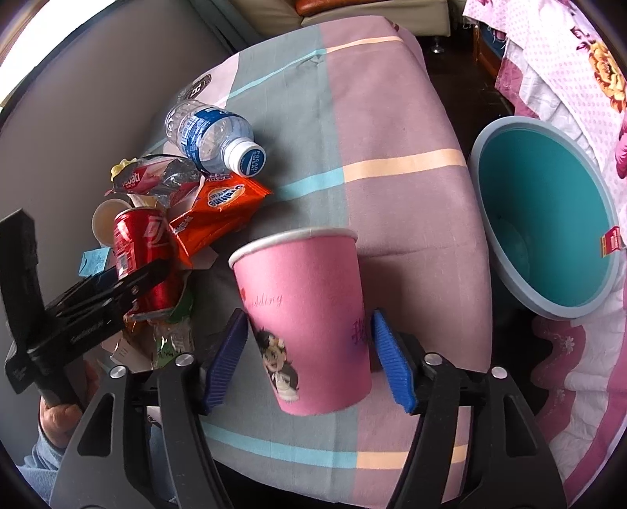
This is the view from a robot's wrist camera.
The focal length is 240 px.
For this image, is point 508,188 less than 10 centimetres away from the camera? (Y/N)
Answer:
N
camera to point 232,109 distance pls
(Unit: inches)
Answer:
10.6 inches, roughly.
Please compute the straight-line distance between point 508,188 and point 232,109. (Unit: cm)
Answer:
That's roughly 43.0 centimetres.
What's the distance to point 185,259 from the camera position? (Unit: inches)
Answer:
Roughly 6.3 inches.
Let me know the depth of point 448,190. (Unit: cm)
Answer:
Roughly 14.3 centimetres from the viewpoint.
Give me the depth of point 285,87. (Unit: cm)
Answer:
Roughly 23.5 centimetres.
